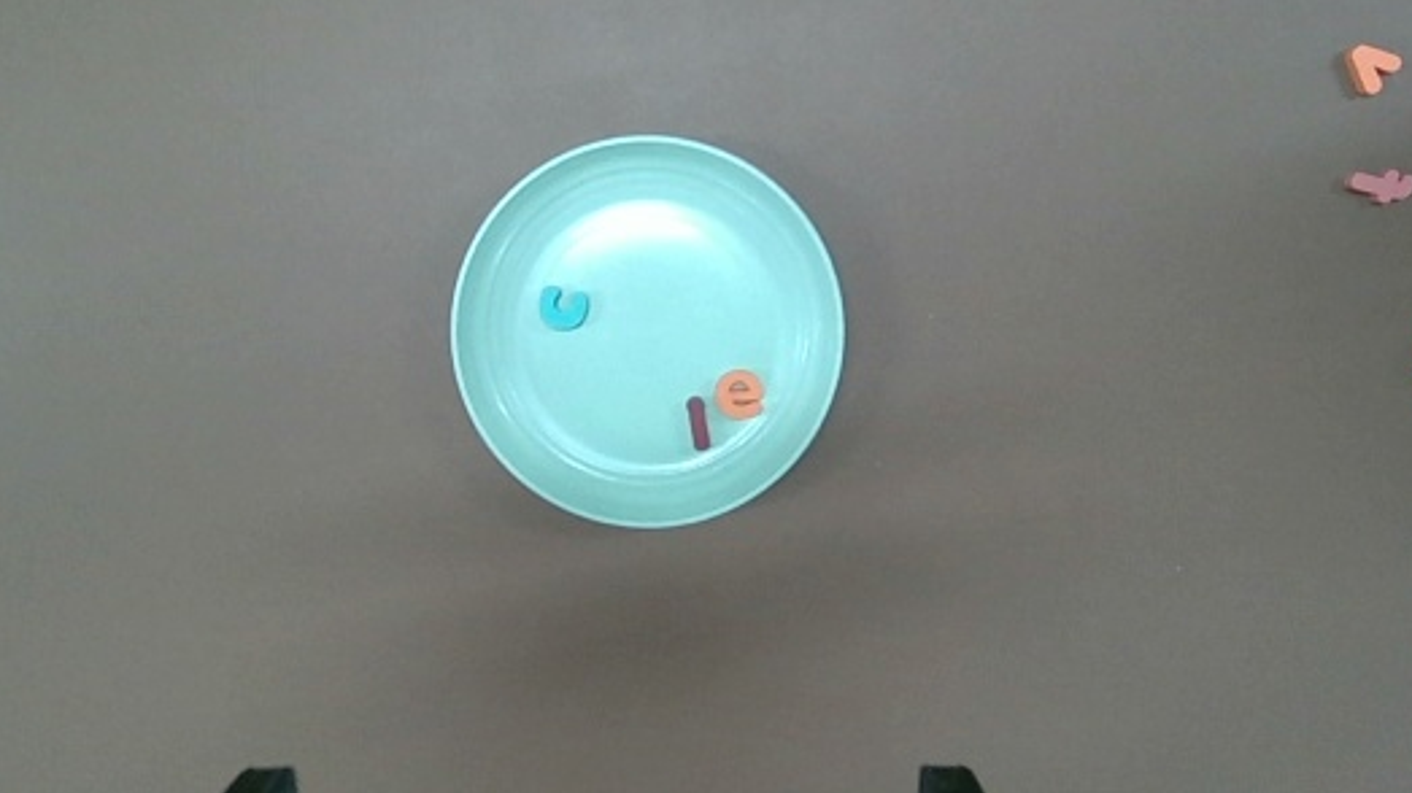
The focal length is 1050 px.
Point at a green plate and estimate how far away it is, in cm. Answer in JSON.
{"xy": [689, 268], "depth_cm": 54.0}
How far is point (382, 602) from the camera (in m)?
0.571
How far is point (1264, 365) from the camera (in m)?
0.556
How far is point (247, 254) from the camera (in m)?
0.543
